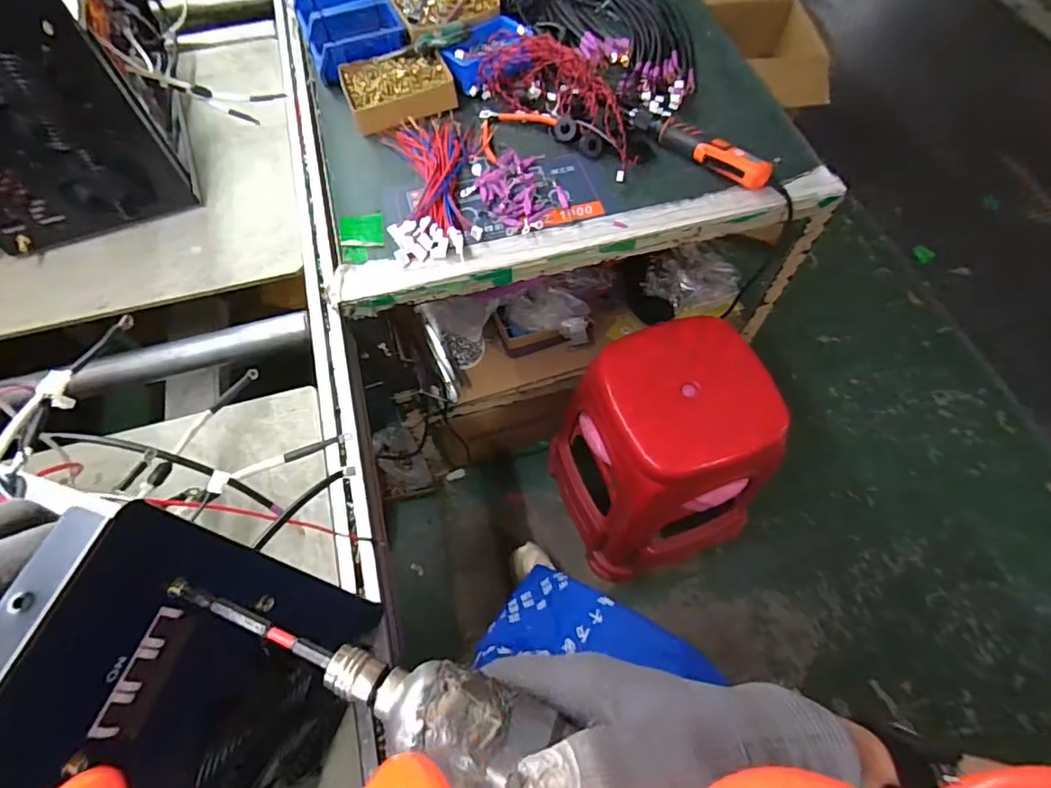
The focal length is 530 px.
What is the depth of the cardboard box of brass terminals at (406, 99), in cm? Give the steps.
Opposite edges: (347, 104), (449, 70)
True size ≈ 18.0 cm
Size in the image = √((449 − 347)² + (104 − 70)²) = 108 px
Depth = focal length × true size / size in the image = 530 × 18.0 / 108 = 88.3 cm
